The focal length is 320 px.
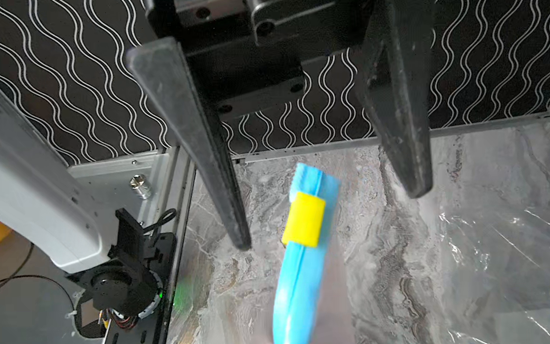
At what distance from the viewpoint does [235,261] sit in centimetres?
47.6

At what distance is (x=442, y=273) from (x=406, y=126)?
1.196 feet

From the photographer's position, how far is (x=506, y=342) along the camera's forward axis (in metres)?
0.35

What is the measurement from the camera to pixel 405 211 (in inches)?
19.02

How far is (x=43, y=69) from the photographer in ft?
1.75

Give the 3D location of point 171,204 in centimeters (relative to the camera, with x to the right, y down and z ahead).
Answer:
(-18.2, 5.6, 56.7)

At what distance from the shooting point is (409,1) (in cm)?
12.2

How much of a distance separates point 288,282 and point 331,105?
55.5 cm

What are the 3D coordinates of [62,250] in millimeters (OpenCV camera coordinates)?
(-210, 74, 320)

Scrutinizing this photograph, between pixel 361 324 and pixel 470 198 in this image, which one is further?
pixel 470 198

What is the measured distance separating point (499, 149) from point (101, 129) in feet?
2.37

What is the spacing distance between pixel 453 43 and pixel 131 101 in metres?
0.56

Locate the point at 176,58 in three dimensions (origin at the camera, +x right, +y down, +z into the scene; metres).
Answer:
(-0.034, -0.037, 0.117)

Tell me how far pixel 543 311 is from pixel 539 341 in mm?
37

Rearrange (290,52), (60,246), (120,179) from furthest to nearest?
(120,179)
(60,246)
(290,52)

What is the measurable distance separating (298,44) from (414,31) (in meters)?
0.05

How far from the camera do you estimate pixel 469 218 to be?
0.46 meters

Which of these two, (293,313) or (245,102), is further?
(245,102)

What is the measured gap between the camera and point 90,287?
0.36 m

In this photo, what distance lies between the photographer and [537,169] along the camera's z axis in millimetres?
492

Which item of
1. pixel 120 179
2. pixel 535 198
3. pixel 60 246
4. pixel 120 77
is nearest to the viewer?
pixel 60 246

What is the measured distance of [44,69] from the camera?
0.54m

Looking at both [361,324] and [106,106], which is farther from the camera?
[106,106]
